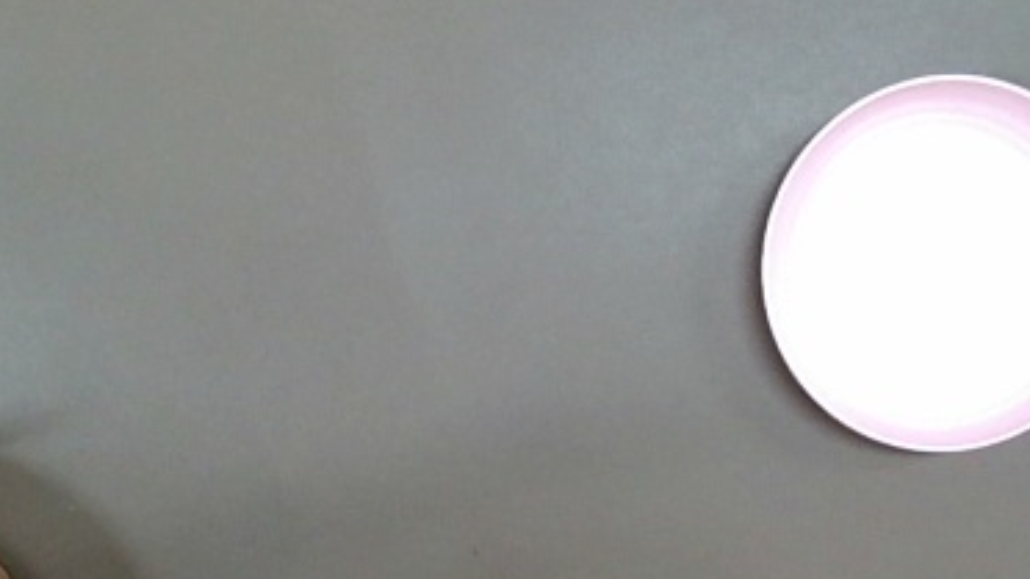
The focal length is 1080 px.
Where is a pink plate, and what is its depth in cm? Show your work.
Pixel: (951, 236)
Endpoints: (946, 76), (946, 450)
Apparent size = 450 − 76 = 374 px
True size ≈ 19.9 cm
Distance = focal length × true size / apparent size = 1080 × 19.9 / 374 = 57.5 cm
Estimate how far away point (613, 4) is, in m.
0.565
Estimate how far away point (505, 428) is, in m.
0.595
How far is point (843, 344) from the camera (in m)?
0.587
